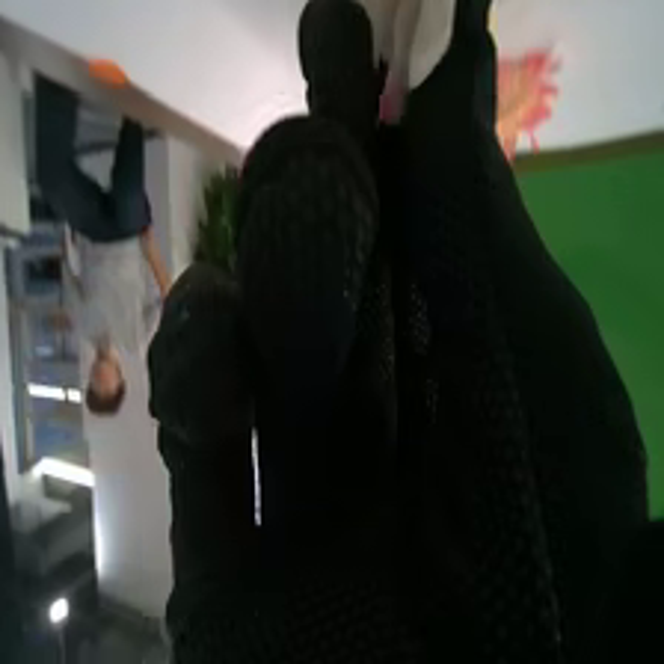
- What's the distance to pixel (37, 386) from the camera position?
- ~3.71 m
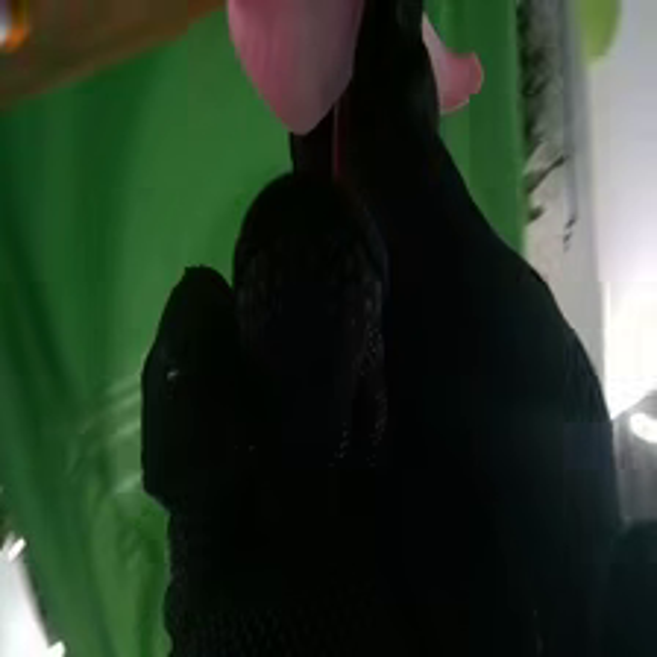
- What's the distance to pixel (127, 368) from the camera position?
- ~1.16 m
